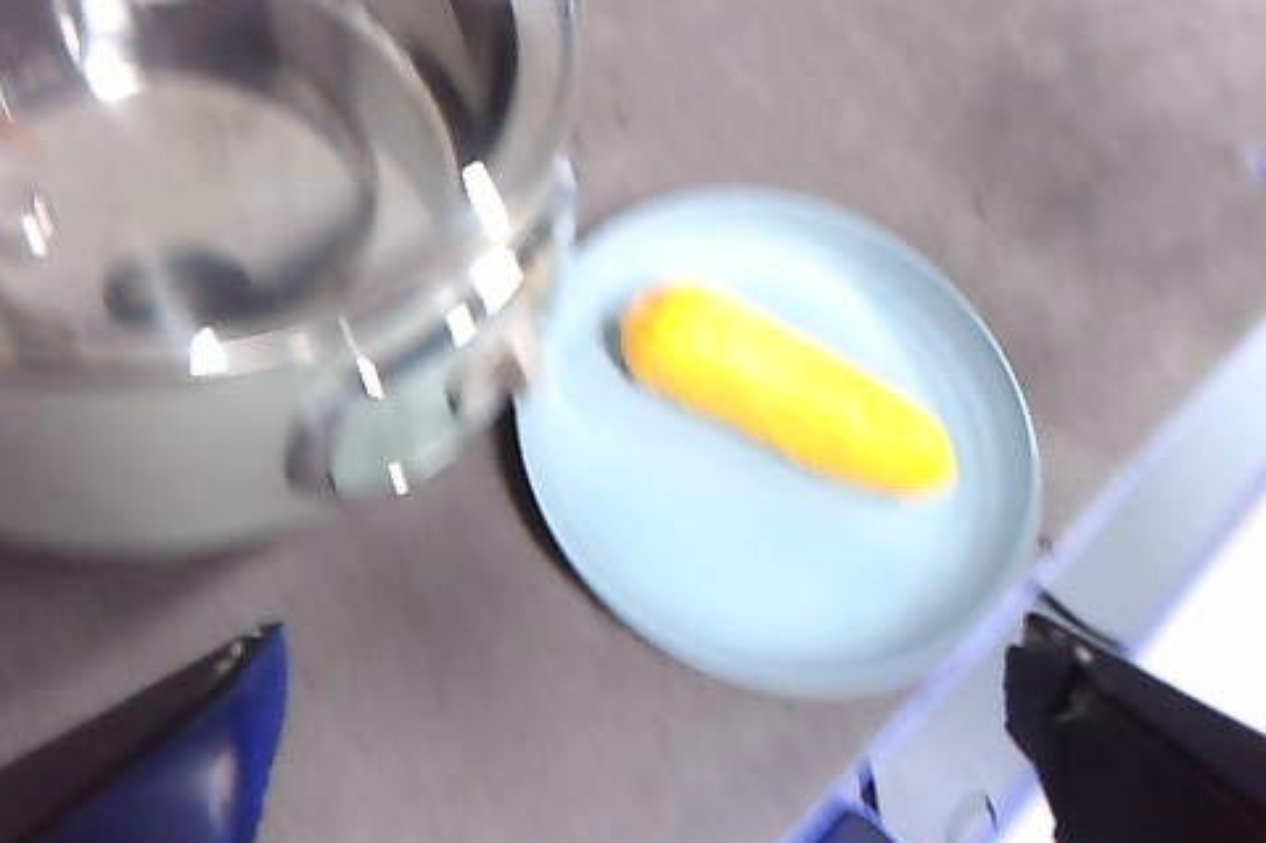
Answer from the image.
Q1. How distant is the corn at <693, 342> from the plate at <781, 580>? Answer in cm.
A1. approx 9.0 centimeters

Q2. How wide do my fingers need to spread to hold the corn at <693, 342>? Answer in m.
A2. Best guess: 0.040 meters.

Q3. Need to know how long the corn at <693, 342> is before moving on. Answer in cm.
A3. I'd say 13.6 centimeters.

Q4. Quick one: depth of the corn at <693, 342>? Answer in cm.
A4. Estimated at 42.1 centimeters.

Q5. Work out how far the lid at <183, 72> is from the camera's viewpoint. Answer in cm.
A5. I'd estimate 41.6 centimeters.

